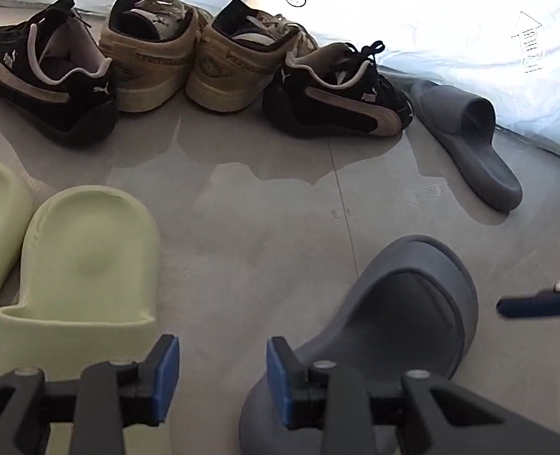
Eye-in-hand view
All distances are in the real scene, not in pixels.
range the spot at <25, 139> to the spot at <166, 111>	5.8 inches.
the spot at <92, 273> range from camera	10.0 inches.
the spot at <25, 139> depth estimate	13.3 inches.
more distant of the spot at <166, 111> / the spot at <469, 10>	The spot at <469, 10>.
